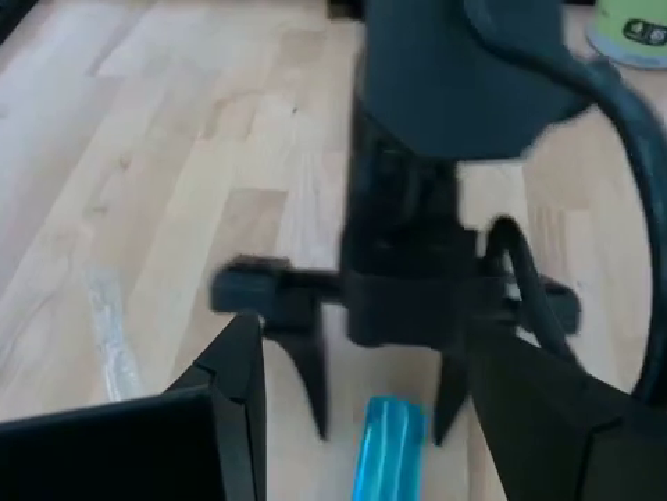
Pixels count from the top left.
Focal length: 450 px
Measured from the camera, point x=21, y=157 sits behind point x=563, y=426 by 34.8 cm.
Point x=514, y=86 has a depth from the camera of 13.1 cm.
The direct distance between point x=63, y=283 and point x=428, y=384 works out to 27.1 cm.
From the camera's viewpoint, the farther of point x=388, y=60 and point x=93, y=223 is point x=93, y=223.
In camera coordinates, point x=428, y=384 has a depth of 27.9 cm.
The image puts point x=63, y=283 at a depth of 33.8 cm.
